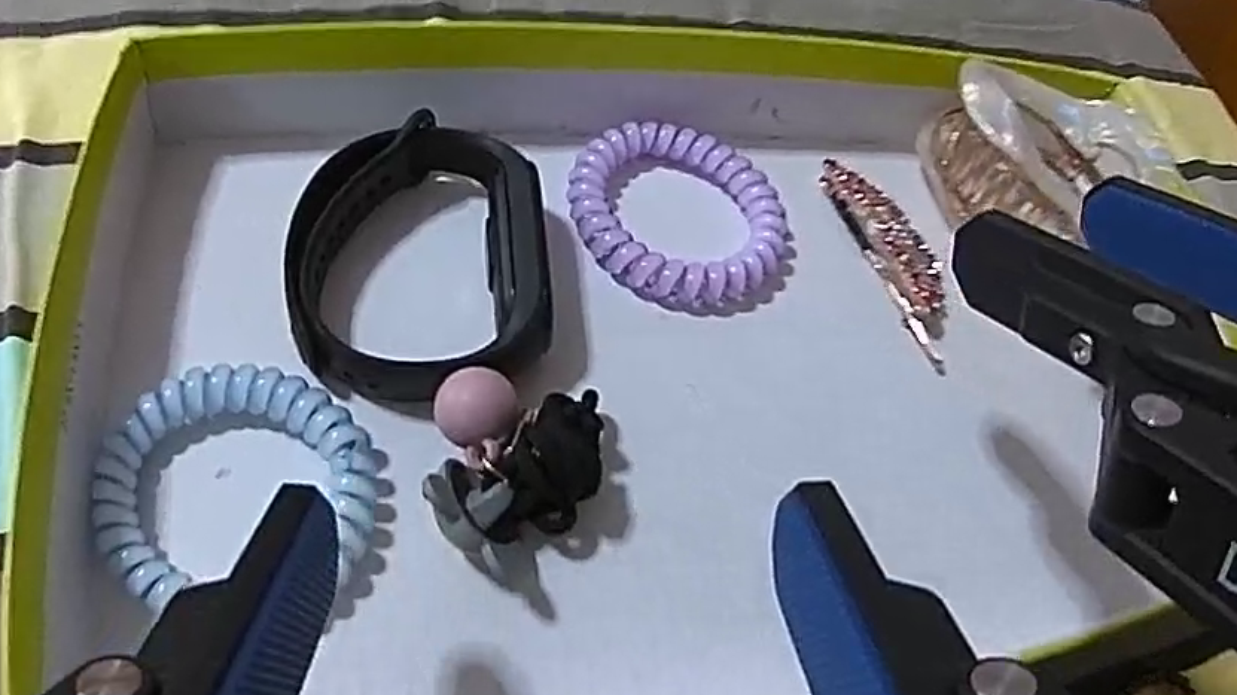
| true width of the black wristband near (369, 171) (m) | 0.053 |
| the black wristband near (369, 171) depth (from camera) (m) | 0.195 |
